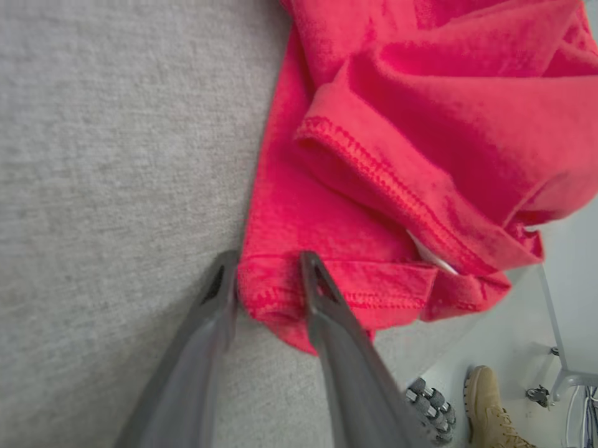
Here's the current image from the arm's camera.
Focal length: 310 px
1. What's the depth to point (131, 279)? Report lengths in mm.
75 millimeters
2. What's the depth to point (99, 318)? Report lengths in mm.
70 millimeters
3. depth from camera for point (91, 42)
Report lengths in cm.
7.0 centimeters
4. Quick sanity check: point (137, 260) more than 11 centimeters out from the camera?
No
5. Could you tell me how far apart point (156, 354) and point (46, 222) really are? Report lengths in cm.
4.2 centimeters
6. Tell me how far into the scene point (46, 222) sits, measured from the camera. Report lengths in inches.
2.5 inches
